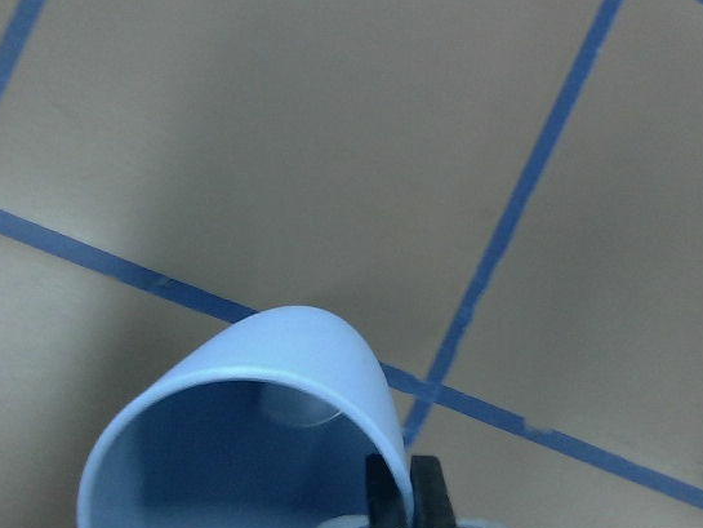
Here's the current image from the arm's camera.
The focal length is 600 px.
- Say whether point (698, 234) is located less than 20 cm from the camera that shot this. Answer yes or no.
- No.
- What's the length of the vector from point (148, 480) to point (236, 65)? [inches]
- 7.2 in.
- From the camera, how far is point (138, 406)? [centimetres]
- 13.8 cm.
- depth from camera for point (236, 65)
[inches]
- 10.8 in.
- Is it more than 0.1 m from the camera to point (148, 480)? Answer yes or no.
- Yes.
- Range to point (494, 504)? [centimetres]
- 30.5 cm.
